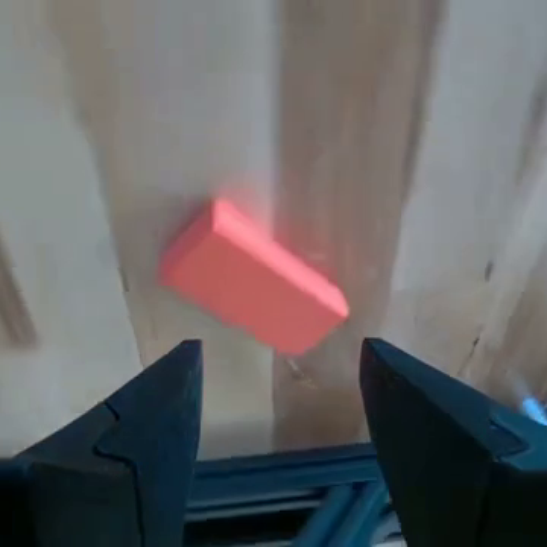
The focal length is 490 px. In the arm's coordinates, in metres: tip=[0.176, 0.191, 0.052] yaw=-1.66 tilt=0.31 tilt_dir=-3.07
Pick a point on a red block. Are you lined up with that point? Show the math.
Red block: at (228, 268)
Where the gripper would land: (263, 213)
Offset right in the image: about -0.012 m
Offset up in the image: about -0.013 m
Image right, in the arm's axes = (cos(yaw), sin(yaw)) = (cos(-1.66), sin(-1.66)) = (-0.089, -0.996)
Image up, in the arm's axes = (-sin(yaw), cos(yaw)) = (0.996, -0.089)
Move = offset right * image right + offset up * image up = -0.012 * (-0.089, -0.996) + (-0.013) * (0.996, -0.089) = (-0.012, 0.013) m
Target = tip + move = (0.176, 0.191) + (-0.012, 0.013) = (0.164, 0.204) m
Distance to move = sqrt((-0.012)^2 + 0.013^2) = 0.018 m
Lined up (within 0.02 m)? 0.018 < 0.02, so yes
